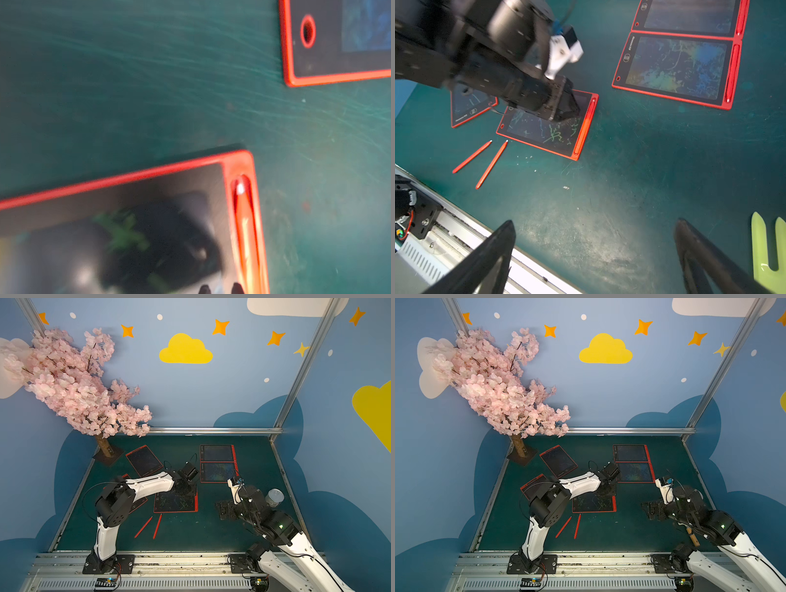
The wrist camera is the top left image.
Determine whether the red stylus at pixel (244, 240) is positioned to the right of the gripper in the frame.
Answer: Yes.
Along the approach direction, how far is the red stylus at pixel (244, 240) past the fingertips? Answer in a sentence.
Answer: The approach depth from the fingertips to the red stylus at pixel (244, 240) is about 19 mm.
